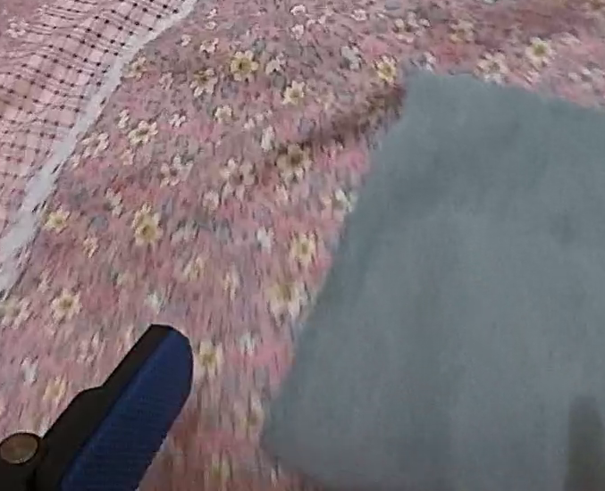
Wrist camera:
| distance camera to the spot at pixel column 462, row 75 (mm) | 177 |
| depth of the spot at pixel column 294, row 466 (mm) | 142 |
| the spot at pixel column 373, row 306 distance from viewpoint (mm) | 156 |
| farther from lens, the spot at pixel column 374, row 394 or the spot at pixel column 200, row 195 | spot at pixel column 200, row 195 |
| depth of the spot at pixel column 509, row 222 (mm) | 156 |
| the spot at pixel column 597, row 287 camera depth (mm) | 142 |
